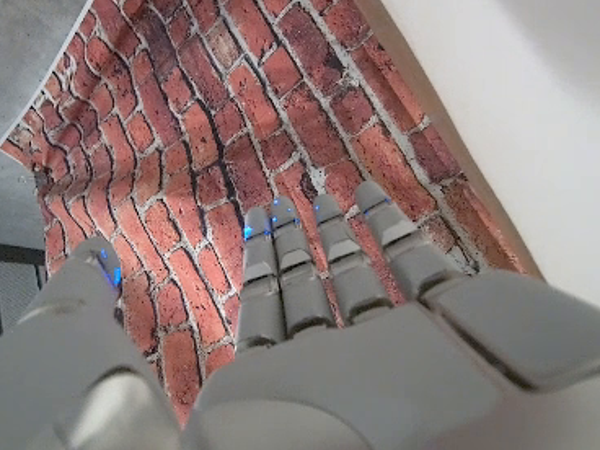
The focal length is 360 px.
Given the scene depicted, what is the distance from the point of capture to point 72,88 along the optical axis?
906 millimetres

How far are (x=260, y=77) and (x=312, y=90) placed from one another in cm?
12.1

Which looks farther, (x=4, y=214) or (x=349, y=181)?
(x=4, y=214)

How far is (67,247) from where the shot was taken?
826mm

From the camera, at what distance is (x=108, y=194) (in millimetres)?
759

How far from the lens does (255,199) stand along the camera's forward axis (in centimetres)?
62.0

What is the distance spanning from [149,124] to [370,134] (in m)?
0.530

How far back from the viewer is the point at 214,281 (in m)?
0.624

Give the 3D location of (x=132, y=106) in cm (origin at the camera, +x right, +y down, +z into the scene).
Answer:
(-41.9, -26.9, 86.8)

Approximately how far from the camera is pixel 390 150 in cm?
59.9

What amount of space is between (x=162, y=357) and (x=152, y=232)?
0.225 m

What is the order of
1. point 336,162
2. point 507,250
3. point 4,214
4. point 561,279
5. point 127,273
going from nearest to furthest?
point 561,279 < point 507,250 < point 336,162 < point 127,273 < point 4,214

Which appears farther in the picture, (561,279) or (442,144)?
(442,144)

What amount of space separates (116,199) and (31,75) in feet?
1.699

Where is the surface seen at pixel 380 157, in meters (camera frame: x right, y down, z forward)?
(0.122, -0.096, 0.601)

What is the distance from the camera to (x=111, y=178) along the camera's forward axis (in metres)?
0.820

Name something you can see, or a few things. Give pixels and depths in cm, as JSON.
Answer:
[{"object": "foam", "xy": [176, 121], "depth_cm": 80.8}]

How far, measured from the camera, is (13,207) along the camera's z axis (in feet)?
4.279
